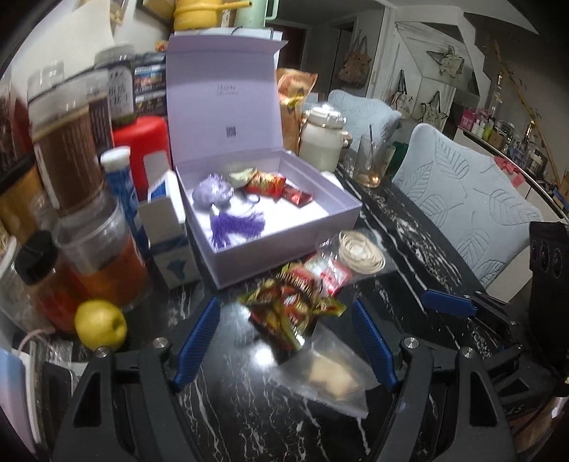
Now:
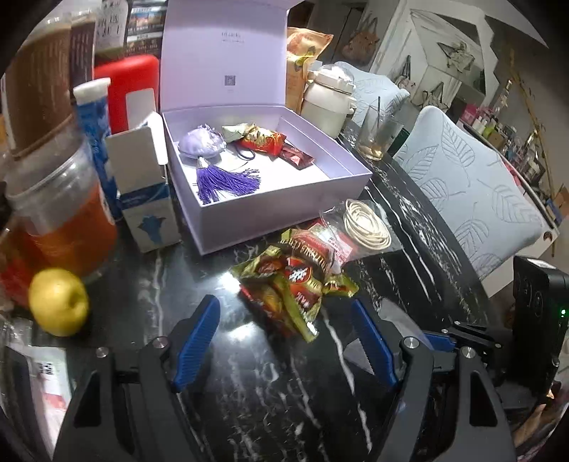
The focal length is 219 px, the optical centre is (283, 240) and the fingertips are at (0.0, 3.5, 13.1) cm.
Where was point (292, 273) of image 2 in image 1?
[285, 299]
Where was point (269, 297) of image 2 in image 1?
[270, 319]
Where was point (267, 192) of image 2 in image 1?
[271, 234]
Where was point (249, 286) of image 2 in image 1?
[255, 311]
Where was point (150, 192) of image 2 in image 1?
[174, 241]
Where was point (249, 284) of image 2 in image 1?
[255, 310]
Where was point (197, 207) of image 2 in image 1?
[212, 251]
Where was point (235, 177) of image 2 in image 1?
[243, 221]
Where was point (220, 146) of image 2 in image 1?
[229, 194]
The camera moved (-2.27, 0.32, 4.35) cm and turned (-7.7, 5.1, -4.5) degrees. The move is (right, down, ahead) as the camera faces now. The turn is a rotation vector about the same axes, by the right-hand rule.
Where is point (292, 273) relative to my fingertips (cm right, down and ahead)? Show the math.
In image 1: (285, 299)
Lens distortion: small
Corrected for the turn = (285, 299) rotated by (7.7, -5.1, 4.5) degrees = (262, 268)
Parallax in x = 262 - 292 = -30 px
Pixels from centre = 262 - 283 = -21 px
Depth = (focal length * move right - pixels from centre * move ahead) / parallax = (219 * (-2.27) - (-21) * 4.35) / (-30) = (-497.13 - (-91.35)) / (-30) = -405.78 / (-30) = 13.5 cm
Right of the camera = (x - centre x) * depth / focal length = (292 - 283) * 13.5 / 219 = 0.6 cm
Down from the camera = (y - centre y) * depth / focal length = (273 - 240) * 13.5 / 219 = 2.0 cm
From the fingertips = (right, down, depth) - fingertips = (0.6, 2.0, 13.5) - (0.0, 3.5, 13.1) = (0.6, -1.5, 0.4) cm
Between the fingers? maybe
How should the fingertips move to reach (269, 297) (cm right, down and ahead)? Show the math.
In image 1: (270, 319)
Lens distortion: small
Corrected for the turn = (270, 319) rotated by (7.7, -5.1, 4.5) degrees = (246, 286)
Parallax in x = 246 - 269 = -23 px
Pixels from centre = 246 - 283 = -37 px
Depth = (focal length * move right - pixels from centre * move ahead) / parallax = (219 * (-2.27) - (-37) * 4.35) / (-23) = (-497.13 - (-160.95)) / (-23) = -336.18 / (-23) = 14.6 cm
Right of the camera = (x - centre x) * depth / focal length = (269 - 283) * 14.6 / 219 = -0.9 cm
Down from the camera = (y - centre y) * depth / focal length = (297 - 240) * 14.6 / 219 = 3.8 cm
From the fingertips = (right, down, depth) - fingertips = (-0.9, 3.8, 14.6) - (0.0, 3.5, 13.1) = (-0.9, 0.3, 1.5) cm
Between the fingers? maybe
